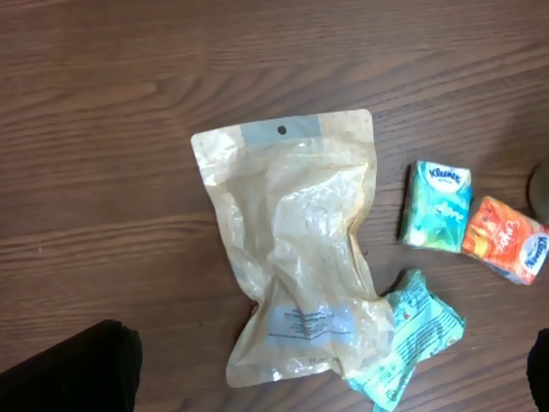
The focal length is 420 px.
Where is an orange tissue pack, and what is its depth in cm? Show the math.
Position in the image: (507, 240)
Endpoints: (469, 220), (543, 262)
Apparent span = sqrt((543 - 469)^2 + (262 - 220)^2) = 85 px
Actual span: about 7.4 cm
Distance from the camera = focal length * actual span / apparent span = 420 * 7.4 / 85 = 36.6 cm
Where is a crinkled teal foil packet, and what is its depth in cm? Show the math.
Position in the image: (430, 326)
Endpoints: (354, 388), (439, 299)
Apparent span = sqrt((439 - 354)^2 + (388 - 299)^2) = 123 px
Actual span: about 10.9 cm
Distance from the camera = focal length * actual span / apparent span = 420 * 10.9 / 123 = 37.2 cm
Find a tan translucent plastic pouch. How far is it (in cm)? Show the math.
Position in the image: (287, 166)
Endpoints: (280, 118), (307, 373)
Apparent span = sqrt((307 - 280)^2 + (373 - 118)^2) = 256 px
Actual span: about 21.4 cm
Distance from the camera = focal length * actual span / apparent span = 420 * 21.4 / 256 = 35.1 cm
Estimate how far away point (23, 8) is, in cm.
36.8
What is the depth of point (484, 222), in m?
0.366
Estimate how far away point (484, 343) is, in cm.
38.7
